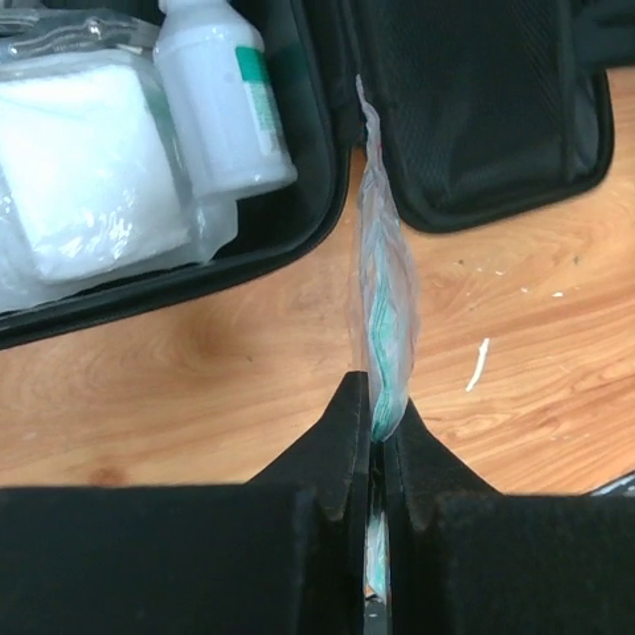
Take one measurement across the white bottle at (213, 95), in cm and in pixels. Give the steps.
Real size ≈ 4.4 cm
Edges: (169, 107), (269, 82)
Apparent size = √((269 - 169)² + (107 - 82)²) = 103 px
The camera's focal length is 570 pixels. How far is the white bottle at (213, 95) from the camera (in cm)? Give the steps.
Distance = focal length × real size / apparent size = 570 × 4.4 / 103 = 24.3 cm
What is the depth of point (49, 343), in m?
0.254
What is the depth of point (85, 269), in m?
0.223
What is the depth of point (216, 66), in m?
0.238
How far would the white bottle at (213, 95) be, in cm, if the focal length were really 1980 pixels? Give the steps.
Distance = focal length × real size / apparent size = 1980 × 4.4 / 103 = 84.6 cm
